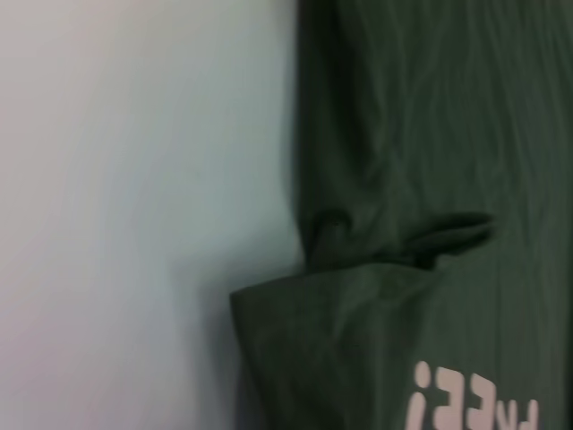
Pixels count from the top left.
### What distance separates point (383,246) from point (77,116) in centimetres? Answer in a sentence.
The estimated distance from point (77,116) to point (383,246) is 14.1cm.

### Give me the depth of point (77,116). Use centimetres. Answer in a sentence.
The scene depth at point (77,116) is 16.8cm.

### I want to know how far point (513,221) is from point (453,14). Use centimetres. Answer in a sentence.
The direct distance between point (513,221) and point (453,14) works out to 14.9cm.

### Looking at this photo, what's the depth of point (108,279) in centimetres? Answer in a sentence.
From where the picture was taken, point (108,279) is about 17.0cm away.

### Say whether point (383,246) is located less than 20cm from the camera that shot this. Write 1 for yes and 0 for no.
0

### In this picture, how far from the camera is point (513,221) in centimetres? Answer in a sentence.
Point (513,221) is at a depth of 39.1cm.

### I need to know: is point (212,246) nearer the camera than point (453,14) is? Write 1 for yes and 0 for no.
1

